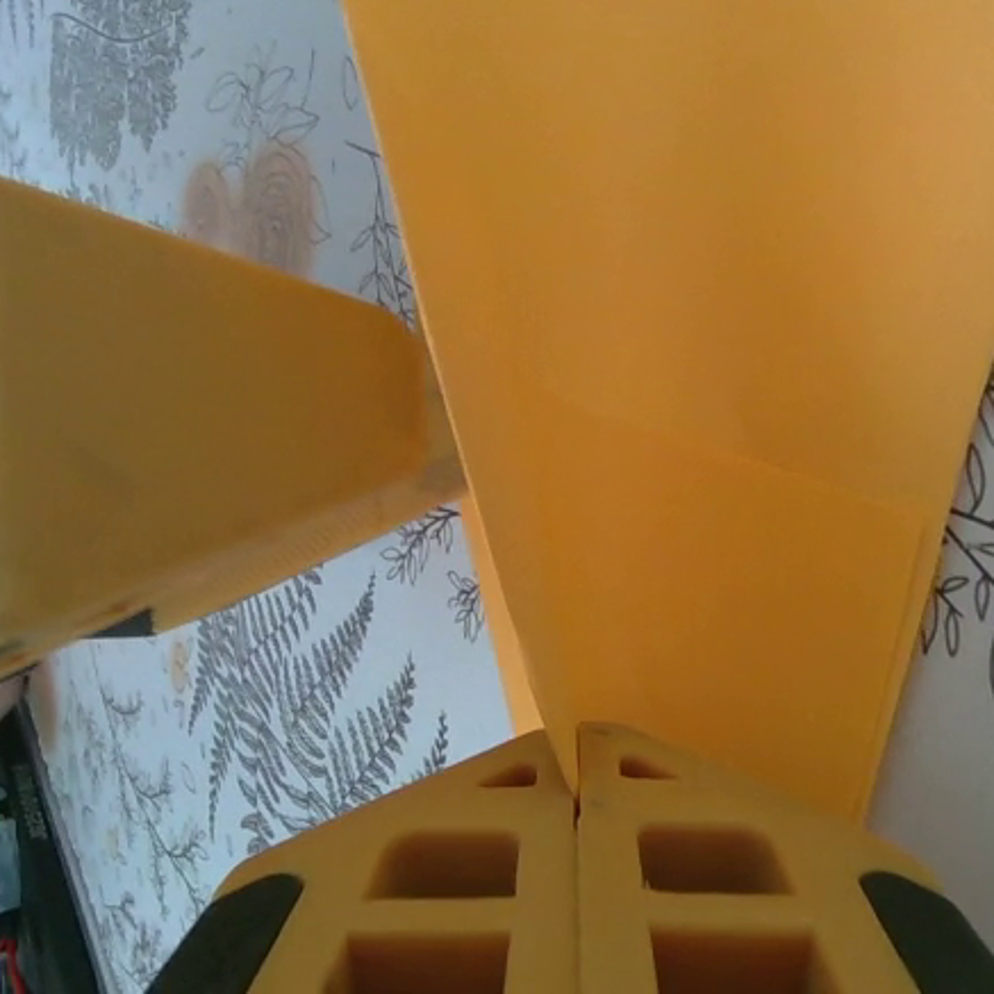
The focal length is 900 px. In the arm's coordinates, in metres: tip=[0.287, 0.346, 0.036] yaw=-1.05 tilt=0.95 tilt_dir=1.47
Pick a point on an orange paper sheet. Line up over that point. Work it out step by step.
Orange paper sheet: pixel (719, 153)
Where the gripper would land: (678, 743)
Gap right in the image ≈ 0.008 m
Gap up in the image ≈ 0.067 m
Image right, in the arm's axes = (cos(yaw), sin(yaw)) = (cos(-1.05), sin(-1.05)) = (0.498, -0.867)
Image up, in the arm's axes = (-sin(yaw), cos(yaw)) = (0.867, 0.498)
Move = gap right × image right + gap up × image up = 0.008 × (0.498, -0.867) + 0.067 × (0.867, 0.498) = (0.062, 0.026) m
Target = tip + move = (0.287, 0.346) + (0.062, 0.026) = (0.349, 0.372) m
Length of the move = √(0.062² + 0.026²) = 0.067 m
Lined up already (within 0.02 m)? 0.067 ≥ 0.02, so no
